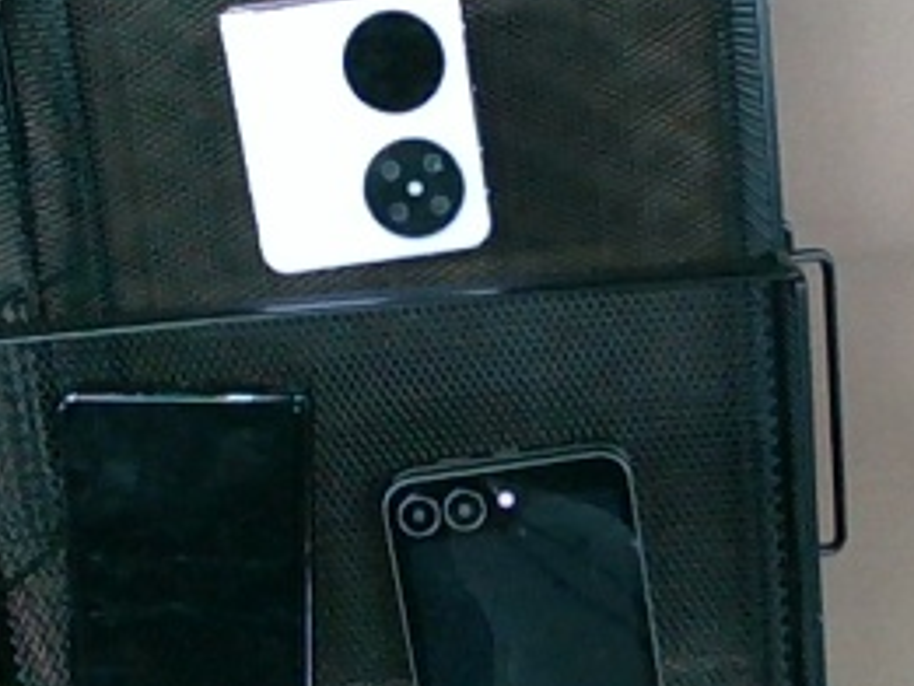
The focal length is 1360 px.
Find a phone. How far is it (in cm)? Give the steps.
Position in the image: (183, 481)
Edges: (73, 642), (311, 636)
Size in pixels = sqrt((311 - 73)^2 + (642 - 636)^2) = 238 px
Physical size: about 6.9 cm
Depth = focal length * physical size / size in pixels = 1360 * 6.9 / 238 = 39.4 cm
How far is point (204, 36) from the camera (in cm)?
49.7
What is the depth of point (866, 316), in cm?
52.0
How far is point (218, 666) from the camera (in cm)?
39.5
